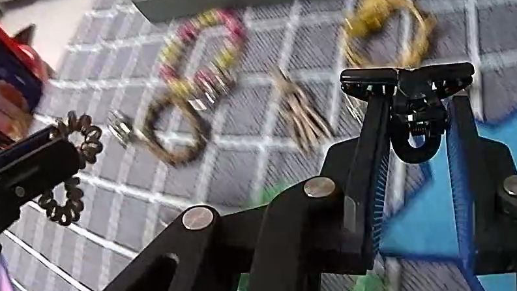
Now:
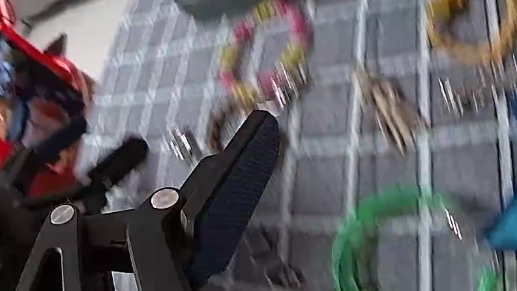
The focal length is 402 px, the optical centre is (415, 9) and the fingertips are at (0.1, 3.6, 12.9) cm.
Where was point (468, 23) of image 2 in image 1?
[382, 43]
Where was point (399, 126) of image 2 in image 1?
[308, 133]
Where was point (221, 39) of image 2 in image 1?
[168, 39]
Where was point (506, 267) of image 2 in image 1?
[388, 271]
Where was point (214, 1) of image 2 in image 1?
[164, 3]
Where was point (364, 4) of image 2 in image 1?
[294, 17]
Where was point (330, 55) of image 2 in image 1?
[258, 61]
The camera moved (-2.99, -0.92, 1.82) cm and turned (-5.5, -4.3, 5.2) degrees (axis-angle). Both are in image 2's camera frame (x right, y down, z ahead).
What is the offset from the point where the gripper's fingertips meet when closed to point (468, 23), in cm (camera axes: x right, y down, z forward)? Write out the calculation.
In image 1: (382, 43)
Lens distortion: small
Corrected for the turn = (382, 43) rotated by (5.5, 4.3, -5.2) degrees = (414, 6)
Disparity in x = 414 − 468 = -54 px
Pixels from centre = 414 − 415 = -1 px
Depth = (focal length × move right − pixels from centre × move ahead) / disparity = (402 × (-2.99) − (-1) × 1.82) / (-54) = (-1201.98 − (-1.82)) / (-54) = -1200.16 / (-54) = 22.2 cm
Right of the camera = (x − centre x) × depth / focal length = (468 − 415) × 22.2 / 402 = 2.9 cm
Down from the camera = (y − centre y) × depth / focal length = (23 − 9) × 22.2 / 402 = 0.8 cm
From the fingertips = (right, down, depth) − fingertips = (2.9, 0.8, 22.2) − (0.1, 3.6, 12.9) = (2.8, -2.8, 9.3) cm
Is that point where the fingertips would close? no
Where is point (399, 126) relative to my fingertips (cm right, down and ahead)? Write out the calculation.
In image 1: (308, 133)
Lens distortion: too large to triangulate
Depth by eye ≈ 19.9 cm
Right of the camera ≈ -0.8 cm
Down from the camera ≈ 6.0 cm
From the fingertips = (right, down, depth) − fingertips = (-0.8, 6.0, 19.9) − (0.1, 3.6, 12.9) = (-0.9, 2.4, 7.0) cm
Is that point where the fingertips would close? no
